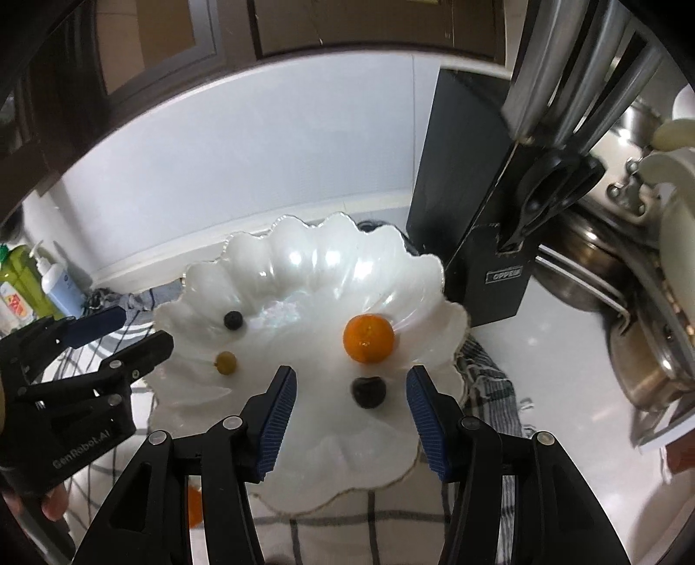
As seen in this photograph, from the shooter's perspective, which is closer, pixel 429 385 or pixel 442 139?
pixel 429 385

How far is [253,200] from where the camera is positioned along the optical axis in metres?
0.315

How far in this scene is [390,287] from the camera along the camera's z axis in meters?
0.264

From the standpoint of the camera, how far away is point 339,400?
21.9cm

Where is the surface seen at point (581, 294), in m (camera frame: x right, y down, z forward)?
(0.286, -0.006, 0.241)

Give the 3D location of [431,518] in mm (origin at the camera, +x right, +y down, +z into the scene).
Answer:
(62, 170, 149)

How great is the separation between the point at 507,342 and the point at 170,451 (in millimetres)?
288

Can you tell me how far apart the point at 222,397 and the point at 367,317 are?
0.156 m

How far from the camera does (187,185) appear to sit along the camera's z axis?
0.892ft

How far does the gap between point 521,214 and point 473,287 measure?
89 millimetres

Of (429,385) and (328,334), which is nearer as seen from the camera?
(429,385)

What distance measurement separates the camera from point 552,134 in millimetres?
100

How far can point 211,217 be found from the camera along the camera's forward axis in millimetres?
317

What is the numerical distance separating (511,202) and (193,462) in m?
0.208

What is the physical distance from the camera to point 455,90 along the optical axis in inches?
5.38

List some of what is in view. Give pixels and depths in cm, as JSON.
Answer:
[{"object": "dark plum", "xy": [368, 392], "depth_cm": 20.4}, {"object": "glossy orange mandarin", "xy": [368, 338], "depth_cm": 22.0}]

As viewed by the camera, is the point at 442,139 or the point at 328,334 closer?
the point at 442,139

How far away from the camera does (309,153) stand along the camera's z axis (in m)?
0.282
